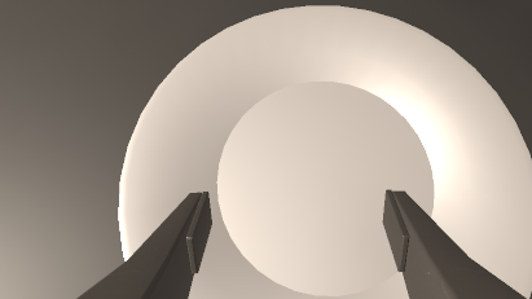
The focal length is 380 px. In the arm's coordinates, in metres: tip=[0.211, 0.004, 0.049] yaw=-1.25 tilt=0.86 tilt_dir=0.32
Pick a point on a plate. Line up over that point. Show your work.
Plate: at (321, 174)
Spot straight below the gripper: (296, 211)
Offset right in the image ≈ 0.010 m
Offset up in the image ≈ 0.016 m
Image right, in the arm's axes = (cos(yaw), sin(yaw)) = (cos(-1.25), sin(-1.25)) = (0.315, -0.949)
Image up, in the arm's axes = (-sin(yaw), cos(yaw)) = (0.949, 0.315)
Move = offset right × image right + offset up × image up = 0.010 × (0.315, -0.949) + 0.016 × (0.949, 0.315) = (0.018, -0.004) m
Target = tip + move = (0.211, 0.004) + (0.018, -0.004) = (0.229, 0.000) m
Length of the move = √(0.018² + (-0.004)²) = 0.018 m
Already lined up (within 0.02 m)? 0.018 < 0.02, so yes
